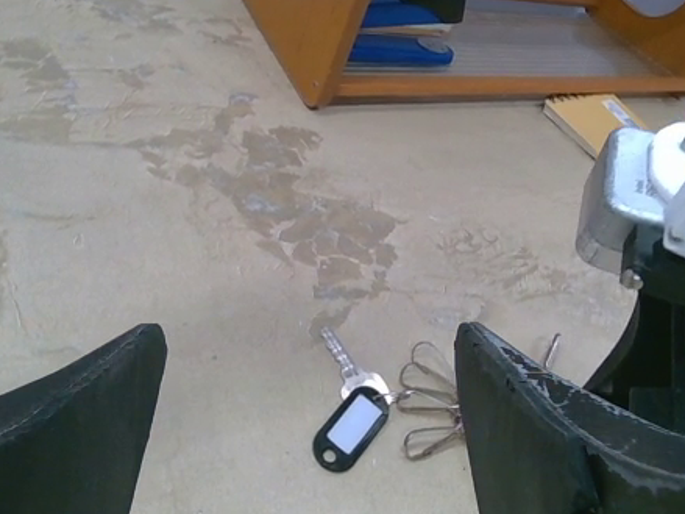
1. Checking: how far is the point at [297, 336] from my camera right now, in inches?
12.5 in.
2. Can you tell if the point at [74, 264] is closer to the camera than the point at [540, 227]? Write 1 for yes and 0 for no.
1
3. Quick one: depth of the point at [518, 405], in inches?
4.0 in.
4. I'm wondering how far the point at [297, 336] is from the point at [74, 264]. (in inches)
4.6 in.
5. Camera distance of the point at [326, 138], in inches?
17.0 in.
6. Please compare the point at [141, 139] and the point at [36, 392] and say which is nearer to the camera.
The point at [36, 392].
